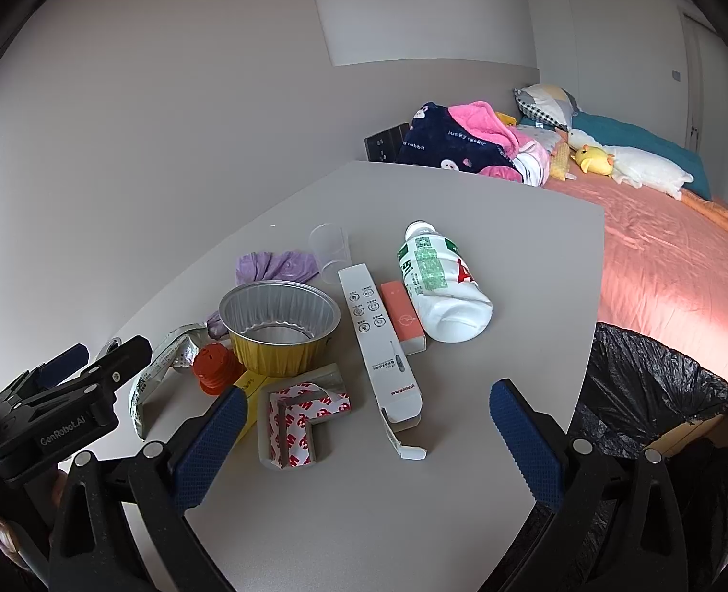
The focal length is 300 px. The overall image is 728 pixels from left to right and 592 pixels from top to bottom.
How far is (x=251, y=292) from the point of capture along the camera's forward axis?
21.4 centimetres

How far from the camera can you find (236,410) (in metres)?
0.092

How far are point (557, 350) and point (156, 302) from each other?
48.4 centimetres

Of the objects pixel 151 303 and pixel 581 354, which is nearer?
pixel 581 354

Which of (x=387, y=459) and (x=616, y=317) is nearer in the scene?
(x=387, y=459)

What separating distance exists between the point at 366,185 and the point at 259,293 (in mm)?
325

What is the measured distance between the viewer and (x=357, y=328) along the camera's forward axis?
0.212 meters

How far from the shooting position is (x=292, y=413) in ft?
0.604

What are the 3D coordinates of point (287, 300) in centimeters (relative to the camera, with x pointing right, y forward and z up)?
(-6.1, 22.9, -0.3)

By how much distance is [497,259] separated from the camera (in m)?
0.276

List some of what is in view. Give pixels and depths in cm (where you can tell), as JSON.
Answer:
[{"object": "pink box", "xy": [403, 315], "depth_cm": 22.2}, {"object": "clear plastic cup", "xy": [331, 258]}, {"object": "bottle", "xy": [439, 282], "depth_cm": 21.2}, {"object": "black bag", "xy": [655, 402]}, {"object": "long white box", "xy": [379, 344], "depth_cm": 19.7}, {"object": "foil cup", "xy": [281, 325], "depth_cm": 23.3}]

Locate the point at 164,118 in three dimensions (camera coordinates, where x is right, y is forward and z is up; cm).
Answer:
(-27.7, 28.1, 24.7)

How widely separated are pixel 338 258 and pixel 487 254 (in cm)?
15.4

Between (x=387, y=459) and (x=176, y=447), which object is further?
(x=387, y=459)

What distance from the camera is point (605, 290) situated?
61.1 centimetres

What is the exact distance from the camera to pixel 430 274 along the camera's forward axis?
8.61 inches

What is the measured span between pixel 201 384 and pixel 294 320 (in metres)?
0.100

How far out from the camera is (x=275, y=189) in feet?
1.569
